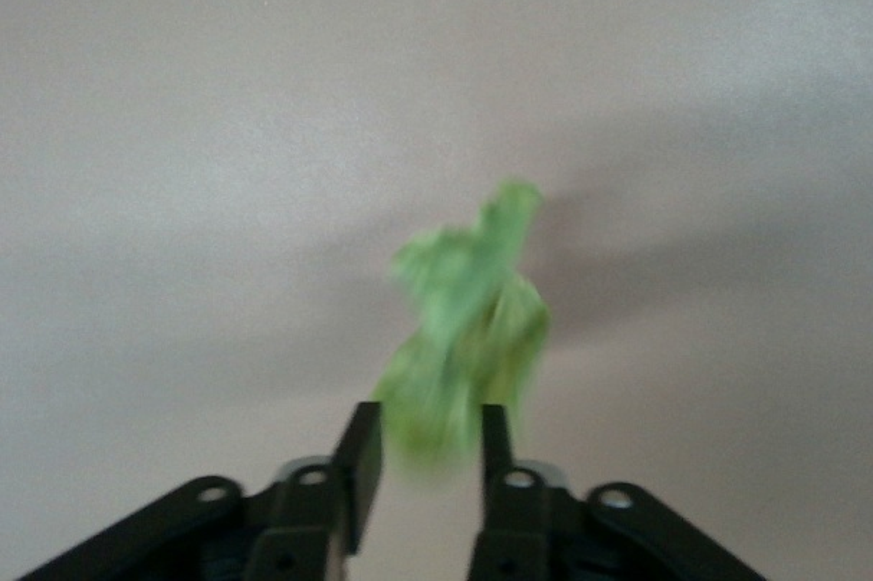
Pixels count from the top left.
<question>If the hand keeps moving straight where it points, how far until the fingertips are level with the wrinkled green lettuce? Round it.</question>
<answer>0.05 meters.</answer>
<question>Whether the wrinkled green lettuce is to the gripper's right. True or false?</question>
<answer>True.</answer>
